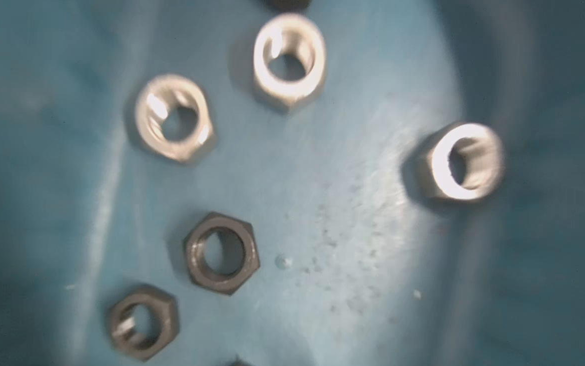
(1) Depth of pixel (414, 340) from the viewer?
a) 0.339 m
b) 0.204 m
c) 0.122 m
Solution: c) 0.122 m
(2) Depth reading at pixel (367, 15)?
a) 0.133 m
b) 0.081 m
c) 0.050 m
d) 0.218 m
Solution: a) 0.133 m
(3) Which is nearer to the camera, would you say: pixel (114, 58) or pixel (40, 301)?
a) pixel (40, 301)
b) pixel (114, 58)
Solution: a) pixel (40, 301)
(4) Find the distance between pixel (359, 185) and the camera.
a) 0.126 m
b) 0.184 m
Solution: a) 0.126 m
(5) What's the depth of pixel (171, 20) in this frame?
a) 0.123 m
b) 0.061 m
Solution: a) 0.123 m
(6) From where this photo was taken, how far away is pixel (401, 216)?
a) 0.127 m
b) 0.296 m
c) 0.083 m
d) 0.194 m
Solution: a) 0.127 m
